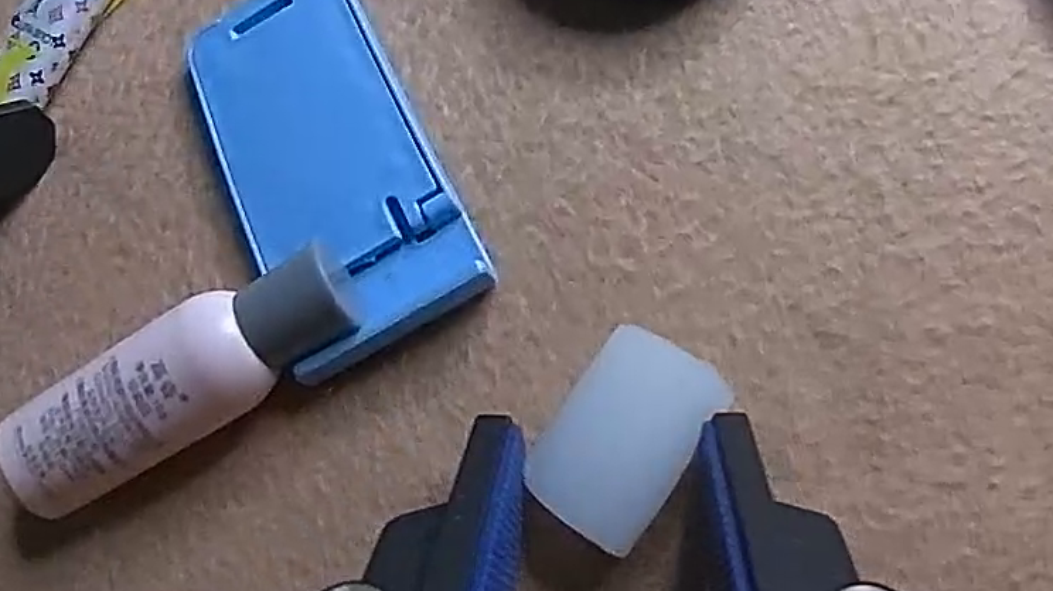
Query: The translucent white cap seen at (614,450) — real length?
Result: That's around 2.9 centimeters.
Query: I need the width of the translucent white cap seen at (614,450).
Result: The translucent white cap seen at (614,450): about 1.9 centimeters.
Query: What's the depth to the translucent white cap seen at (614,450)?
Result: That's 11.5 centimeters.
